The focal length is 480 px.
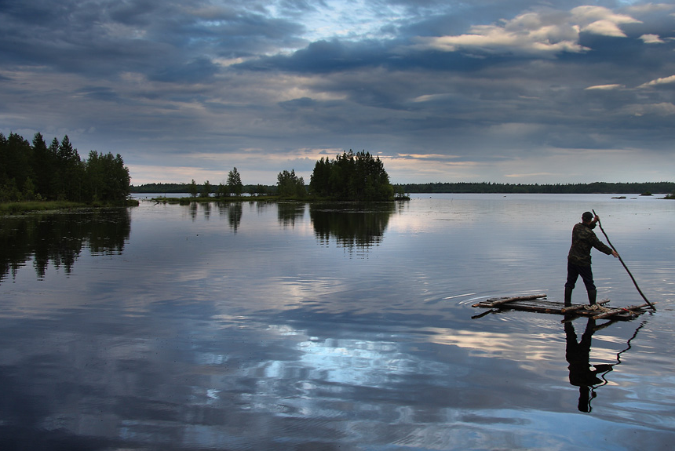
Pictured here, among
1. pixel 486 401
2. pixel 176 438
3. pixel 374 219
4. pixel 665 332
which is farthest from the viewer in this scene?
pixel 374 219

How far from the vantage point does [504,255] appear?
32.7 metres

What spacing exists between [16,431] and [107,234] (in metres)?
44.1

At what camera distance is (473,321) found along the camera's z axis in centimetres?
1563

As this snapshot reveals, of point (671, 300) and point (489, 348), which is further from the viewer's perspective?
point (671, 300)

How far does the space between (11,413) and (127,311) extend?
808 centimetres

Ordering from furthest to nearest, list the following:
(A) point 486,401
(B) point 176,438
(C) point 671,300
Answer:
1. (C) point 671,300
2. (A) point 486,401
3. (B) point 176,438

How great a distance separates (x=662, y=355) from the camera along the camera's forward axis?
1211 centimetres

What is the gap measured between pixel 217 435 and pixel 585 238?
13.4 meters

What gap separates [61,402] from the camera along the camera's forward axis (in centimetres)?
944

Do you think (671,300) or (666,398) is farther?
(671,300)

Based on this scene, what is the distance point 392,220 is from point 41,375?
63238 millimetres

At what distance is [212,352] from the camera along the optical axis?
1246cm

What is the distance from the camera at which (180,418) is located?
8.75m

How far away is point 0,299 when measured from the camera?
62.1 ft

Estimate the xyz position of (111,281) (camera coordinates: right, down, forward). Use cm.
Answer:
(-1093, 270, 2298)

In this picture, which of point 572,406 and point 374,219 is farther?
point 374,219

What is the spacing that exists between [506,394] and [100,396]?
8.31m

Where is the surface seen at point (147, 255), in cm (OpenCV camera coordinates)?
(-1304, 205, 3265)

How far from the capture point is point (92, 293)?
2011 centimetres

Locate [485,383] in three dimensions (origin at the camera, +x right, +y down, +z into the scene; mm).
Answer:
(3208, 3426, 10411)

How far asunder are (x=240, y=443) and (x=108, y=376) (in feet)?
15.1

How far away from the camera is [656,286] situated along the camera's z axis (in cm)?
2144
